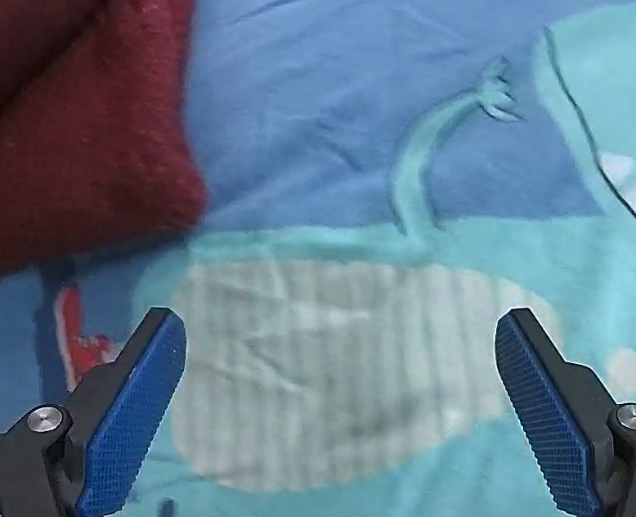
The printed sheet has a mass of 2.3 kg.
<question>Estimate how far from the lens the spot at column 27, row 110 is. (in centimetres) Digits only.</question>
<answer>22.0</answer>
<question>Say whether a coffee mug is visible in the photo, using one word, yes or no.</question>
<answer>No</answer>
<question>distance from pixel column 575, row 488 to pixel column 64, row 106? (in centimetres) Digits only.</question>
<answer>24.5</answer>
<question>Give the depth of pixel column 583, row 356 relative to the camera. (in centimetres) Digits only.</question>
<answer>14.9</answer>
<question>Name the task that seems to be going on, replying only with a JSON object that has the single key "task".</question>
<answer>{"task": "handling fabric items on a bed"}</answer>
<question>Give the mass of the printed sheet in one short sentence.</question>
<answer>The printed sheet has a mass of 2.3 kg.</answer>
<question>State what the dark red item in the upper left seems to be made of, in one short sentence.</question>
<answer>It seems to be made of a soft, fuzzy fabric.</answer>
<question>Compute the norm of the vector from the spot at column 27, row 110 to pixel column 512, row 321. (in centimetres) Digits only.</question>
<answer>23.9</answer>
